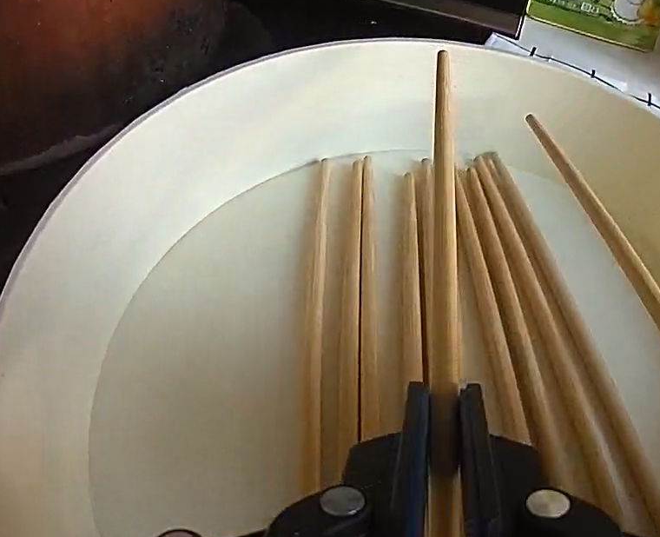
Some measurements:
depth from camera for the spot at pixel (62, 477)
Round it.
=> The spot at pixel (62, 477) sits about 14cm away.
What distance is the spot at pixel (591, 241) from the camera at? Round it.
=> That's 22cm.
What is the distance between the spot at pixel (284, 439) and the spot at pixel (35, 101), measured point to point? Round it.
=> Around 15cm.
